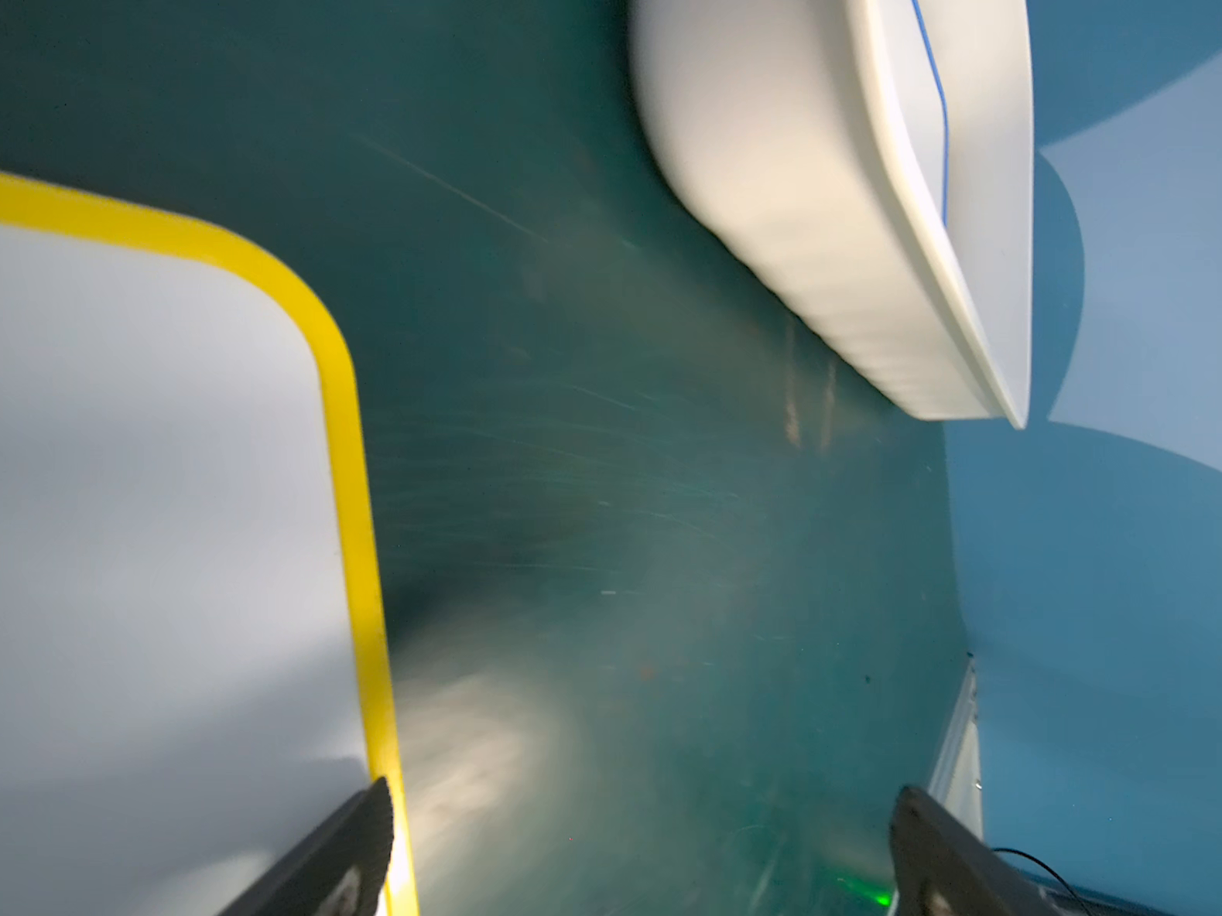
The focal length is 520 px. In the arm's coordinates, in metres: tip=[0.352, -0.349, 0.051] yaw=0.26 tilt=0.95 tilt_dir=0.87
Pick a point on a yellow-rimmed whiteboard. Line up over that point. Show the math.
Yellow-rimmed whiteboard: at (148, 701)
Where the gripper would land: (515, 731)
Error right in the image ≈ -0.063 m
Error up in the image ≈ 0.023 m
Image right, in the arm's axes = (cos(yaw), sin(yaw)) = (cos(0.26), sin(0.26)) = (0.966, 0.257)
Image up, in the arm's axes = (-sin(yaw), cos(yaw)) = (-0.257, 0.966)
Move = error right · image right + error up · image up = -0.063 · (0.966, 0.257) + 0.023 · (-0.257, 0.966) = (-0.067, 0.006) m
New position = tip + move = (0.352, -0.349) + (-0.067, 0.006) = (0.285, -0.343) m
Length of the move = √((-0.067)² + 0.006²) = 0.067 m
Lined up before moving (within 0.02 m)? 0.067 ≥ 0.02, so no
